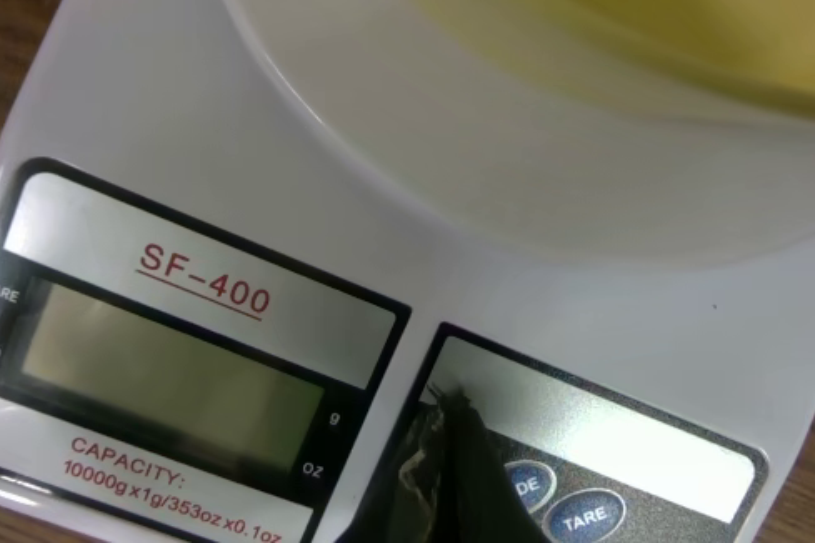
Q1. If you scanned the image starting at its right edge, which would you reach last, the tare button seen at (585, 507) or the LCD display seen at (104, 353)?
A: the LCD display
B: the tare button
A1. A: the LCD display

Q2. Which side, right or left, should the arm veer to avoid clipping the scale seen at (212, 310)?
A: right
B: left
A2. A: right

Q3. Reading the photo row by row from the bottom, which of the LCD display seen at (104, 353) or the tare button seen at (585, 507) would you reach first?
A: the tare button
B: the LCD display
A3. A: the tare button

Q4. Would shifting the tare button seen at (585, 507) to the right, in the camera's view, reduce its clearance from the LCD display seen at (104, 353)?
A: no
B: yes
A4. A: no

